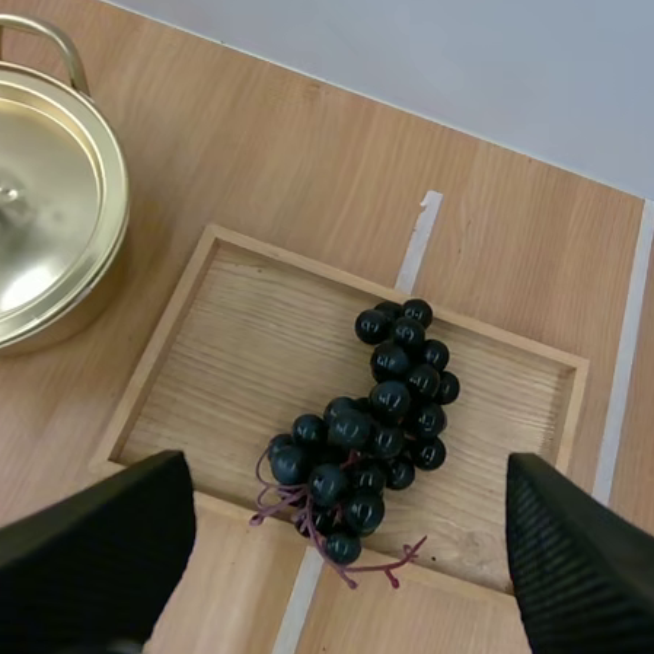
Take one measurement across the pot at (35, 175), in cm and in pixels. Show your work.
Real span: about 17.8 cm
Opposite edges: (35, 19), (35, 348)
Span in pixels = 348 - 19 = 329 px
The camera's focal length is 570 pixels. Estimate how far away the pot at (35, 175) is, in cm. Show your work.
Depth = focal length * real span / span in pixels = 570 * 17.8 / 329 = 30.8 cm
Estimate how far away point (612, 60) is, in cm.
33.7
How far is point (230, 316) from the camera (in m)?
0.357
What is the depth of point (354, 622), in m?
0.325
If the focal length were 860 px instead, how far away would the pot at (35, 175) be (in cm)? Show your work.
Depth = focal length * real span / span in pixels = 860 * 17.8 / 329 = 46.5 cm
